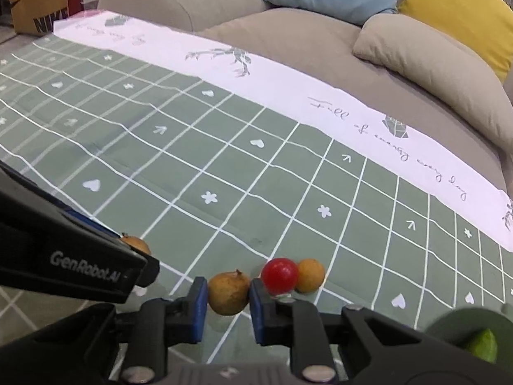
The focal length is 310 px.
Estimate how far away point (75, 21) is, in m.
0.516
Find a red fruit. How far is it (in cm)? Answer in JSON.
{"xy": [278, 276], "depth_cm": 20.8}
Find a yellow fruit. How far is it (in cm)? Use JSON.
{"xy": [310, 270], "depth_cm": 21.8}
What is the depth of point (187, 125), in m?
0.328
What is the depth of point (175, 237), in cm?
24.0
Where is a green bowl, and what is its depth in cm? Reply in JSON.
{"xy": [447, 330], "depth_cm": 14.8}
